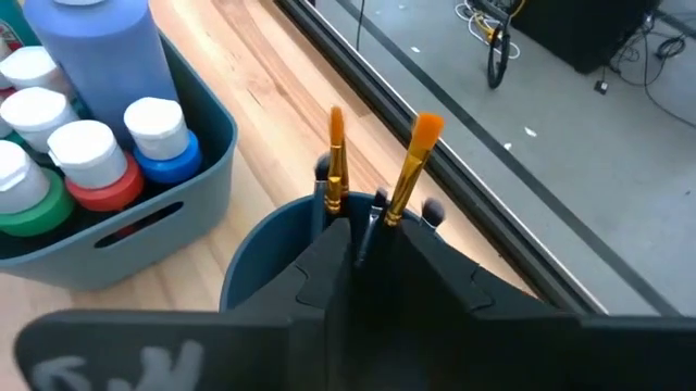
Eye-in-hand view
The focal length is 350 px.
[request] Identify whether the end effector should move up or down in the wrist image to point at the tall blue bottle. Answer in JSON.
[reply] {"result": "up"}
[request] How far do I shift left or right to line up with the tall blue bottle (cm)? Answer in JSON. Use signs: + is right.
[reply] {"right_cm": -12.4}
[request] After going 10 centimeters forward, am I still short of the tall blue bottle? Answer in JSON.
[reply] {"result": false}
